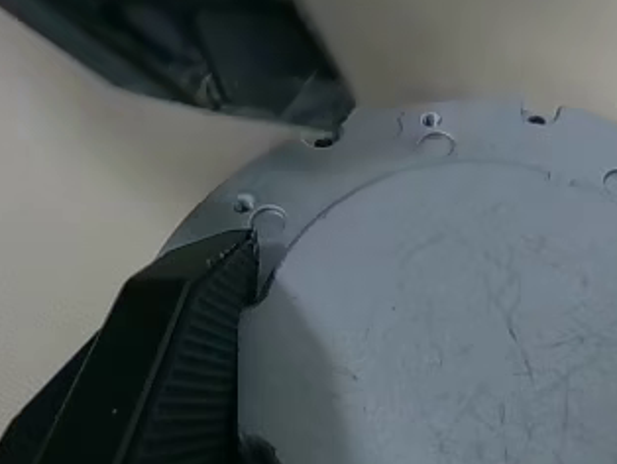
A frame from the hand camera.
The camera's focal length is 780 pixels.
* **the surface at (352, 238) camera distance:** 4 inches
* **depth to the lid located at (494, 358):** 3 inches
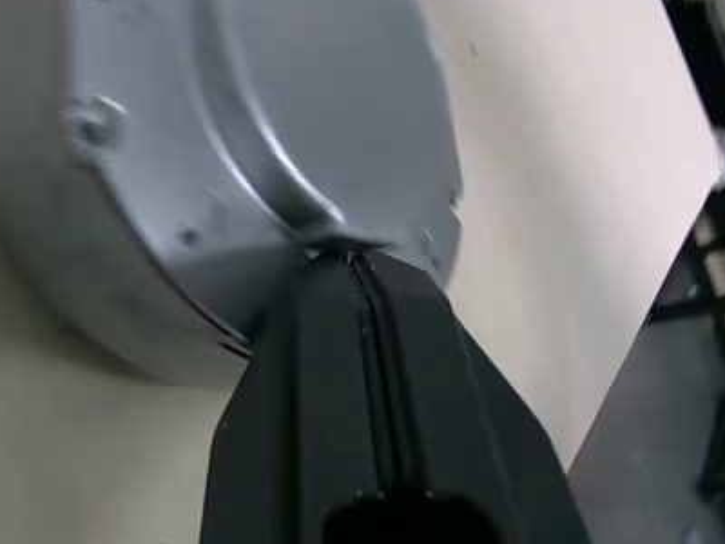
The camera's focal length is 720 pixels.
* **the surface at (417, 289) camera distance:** 3 inches
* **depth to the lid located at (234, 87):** 4 inches
